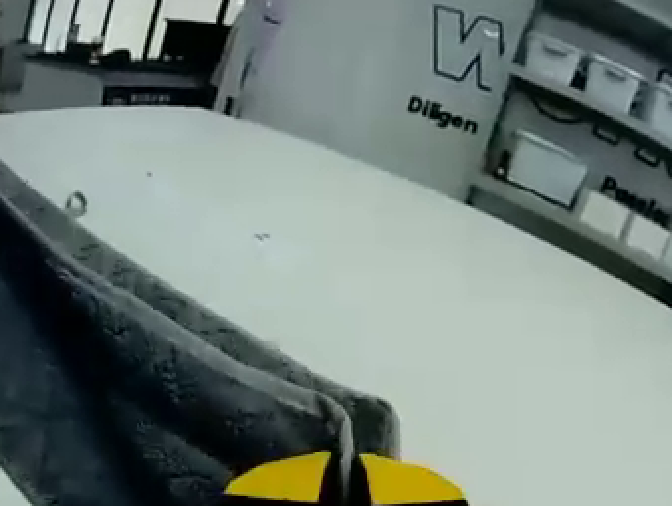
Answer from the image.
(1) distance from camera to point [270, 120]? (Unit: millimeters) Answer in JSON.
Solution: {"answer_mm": 2769}
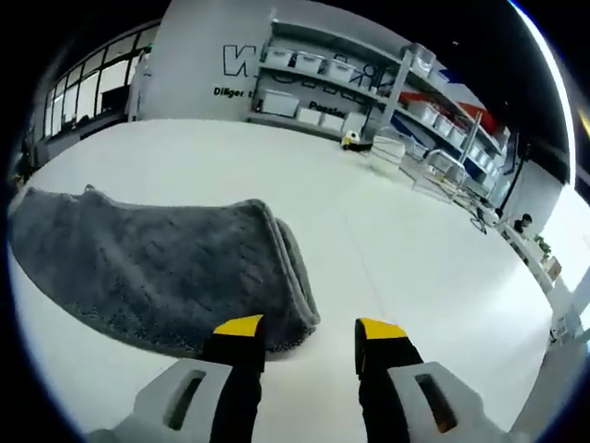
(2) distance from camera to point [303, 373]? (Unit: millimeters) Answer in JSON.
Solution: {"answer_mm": 111}
